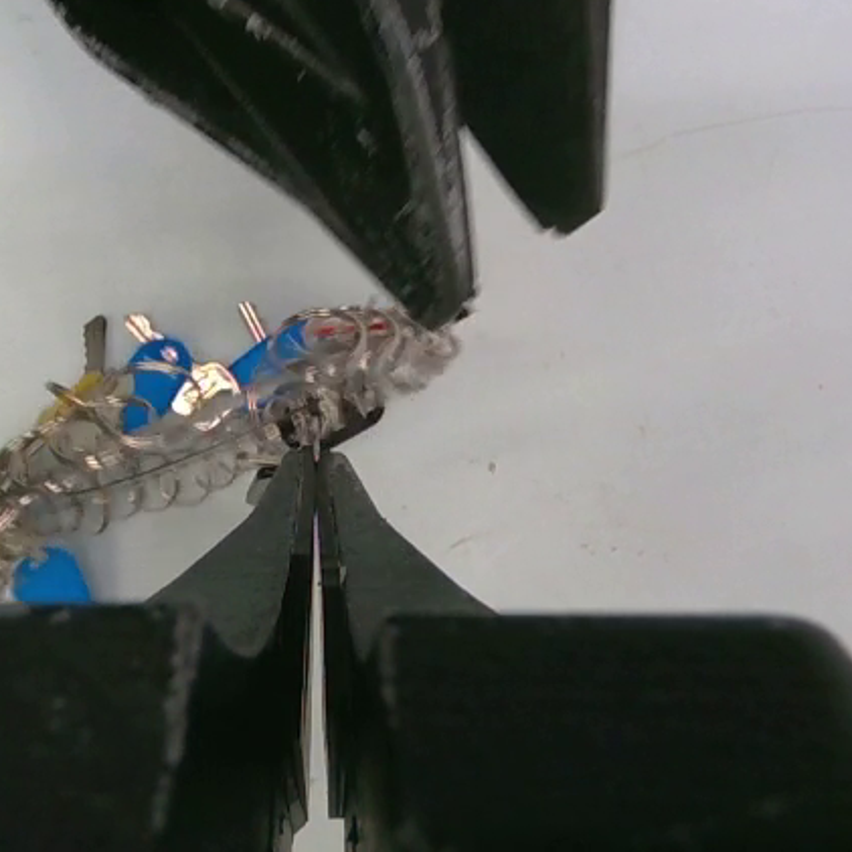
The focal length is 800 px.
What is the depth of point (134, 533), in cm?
29.0
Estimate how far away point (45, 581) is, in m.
0.279
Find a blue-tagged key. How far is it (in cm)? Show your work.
Pixel: (55, 577)
Opposite edges: (13, 575), (83, 575)
Size in the image = 83 - 13 = 70 px
Actual size ≈ 2.5 cm
Depth = focal length × actual size / size in the image = 800 × 2.5 / 70 = 28.6 cm
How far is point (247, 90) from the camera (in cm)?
11.5
